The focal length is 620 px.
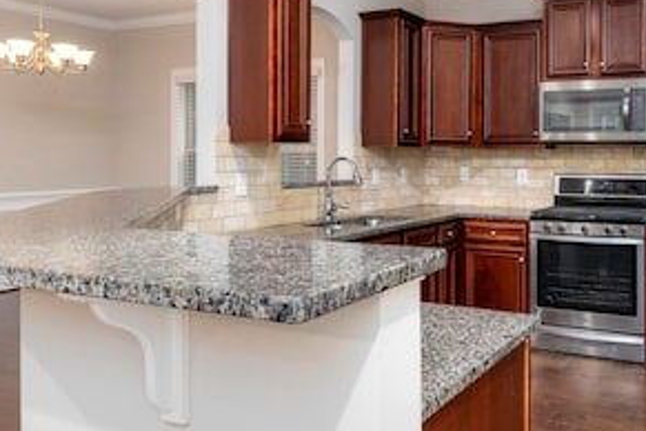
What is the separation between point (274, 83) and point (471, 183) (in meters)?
2.26

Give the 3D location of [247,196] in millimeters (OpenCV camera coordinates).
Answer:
(-394, -122, 3808)

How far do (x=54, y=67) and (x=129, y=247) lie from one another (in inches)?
200

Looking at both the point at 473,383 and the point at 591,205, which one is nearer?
the point at 473,383

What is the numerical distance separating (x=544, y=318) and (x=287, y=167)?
6.60 ft

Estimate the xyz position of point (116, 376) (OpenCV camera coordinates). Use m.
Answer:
(-0.36, 0.29, 1.31)

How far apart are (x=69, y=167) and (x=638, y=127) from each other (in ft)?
19.6

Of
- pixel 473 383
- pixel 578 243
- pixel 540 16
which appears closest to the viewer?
pixel 473 383

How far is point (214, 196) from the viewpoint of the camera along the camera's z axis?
11.9 ft

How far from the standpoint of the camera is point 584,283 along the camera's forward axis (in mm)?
3860

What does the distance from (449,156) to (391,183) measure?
1.94ft

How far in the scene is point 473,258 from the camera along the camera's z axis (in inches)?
173

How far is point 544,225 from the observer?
13.1 feet

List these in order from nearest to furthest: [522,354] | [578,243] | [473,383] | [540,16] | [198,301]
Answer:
[198,301]
[473,383]
[522,354]
[578,243]
[540,16]

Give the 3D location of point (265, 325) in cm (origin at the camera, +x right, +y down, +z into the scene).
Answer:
(-8, 17, 103)

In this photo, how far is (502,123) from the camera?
14.7 ft

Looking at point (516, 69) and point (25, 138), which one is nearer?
point (516, 69)

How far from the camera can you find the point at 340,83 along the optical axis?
4.65 meters

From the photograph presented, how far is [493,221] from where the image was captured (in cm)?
429

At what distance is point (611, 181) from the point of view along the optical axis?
4255 mm

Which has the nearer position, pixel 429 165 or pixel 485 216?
pixel 485 216

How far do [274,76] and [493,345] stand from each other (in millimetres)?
2405

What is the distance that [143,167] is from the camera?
25.1ft
